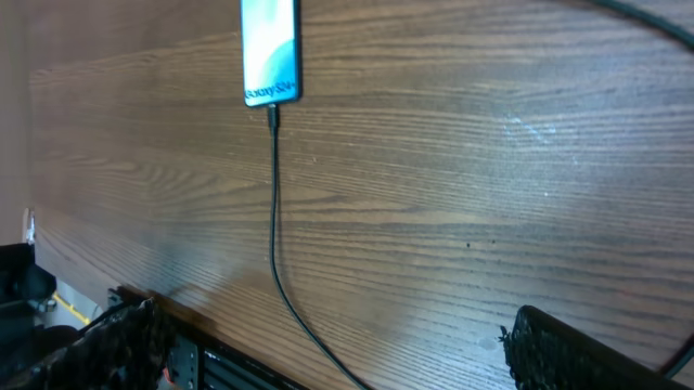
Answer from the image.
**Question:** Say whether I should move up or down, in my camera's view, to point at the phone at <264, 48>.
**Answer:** Up

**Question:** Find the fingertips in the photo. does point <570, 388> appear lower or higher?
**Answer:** Lower

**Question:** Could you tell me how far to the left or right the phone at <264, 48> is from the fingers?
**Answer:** 3.3 in left

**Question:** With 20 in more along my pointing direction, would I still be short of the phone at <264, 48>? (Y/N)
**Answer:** N

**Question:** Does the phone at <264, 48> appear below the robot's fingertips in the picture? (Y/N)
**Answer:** N

